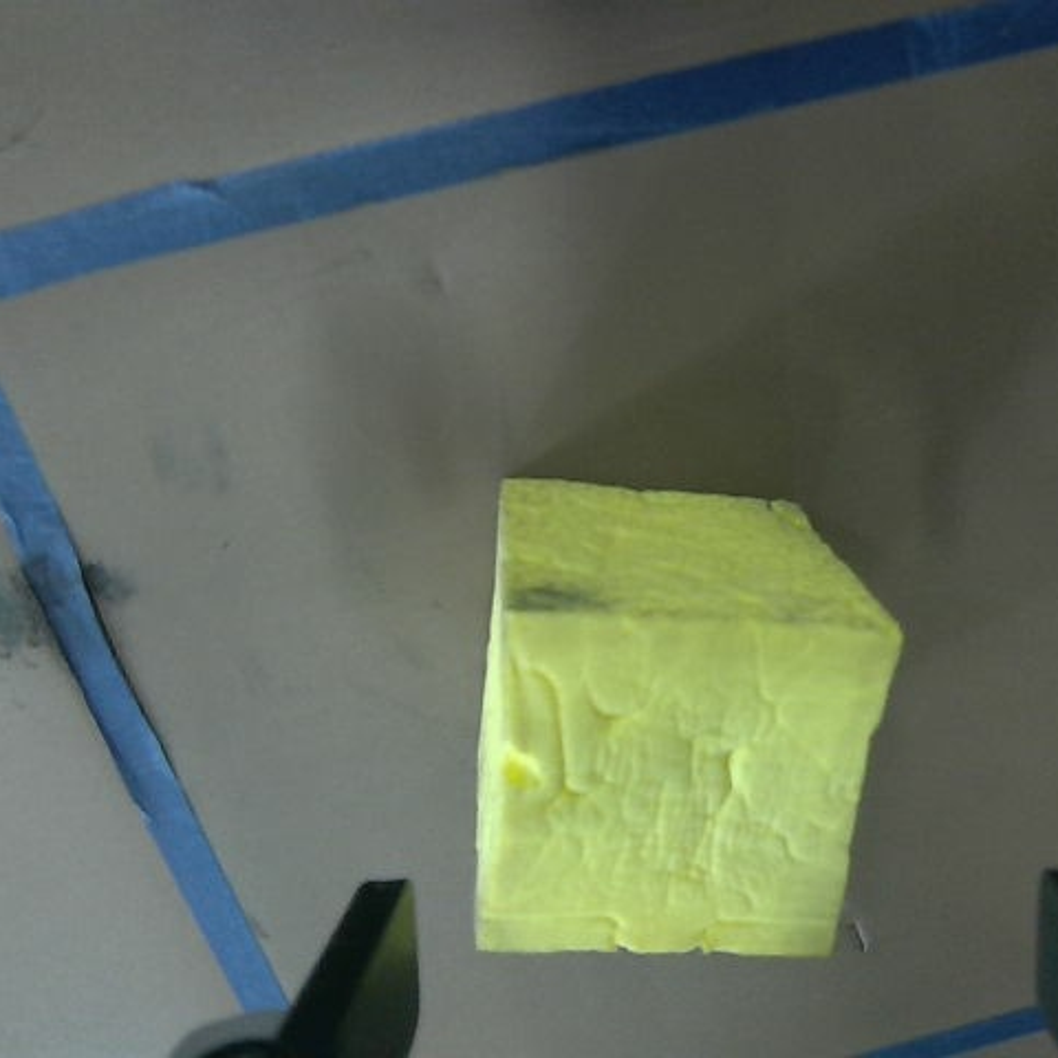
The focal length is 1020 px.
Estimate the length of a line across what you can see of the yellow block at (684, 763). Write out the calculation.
Real size ~ 8.2 cm
Edge pixels: (669, 953), (707, 494)
Size in pixels = sqrt((707 - 669)**2 + (953 - 494)**2) = 461 px
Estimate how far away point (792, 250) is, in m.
0.187
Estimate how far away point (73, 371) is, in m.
0.179
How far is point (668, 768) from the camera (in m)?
0.154
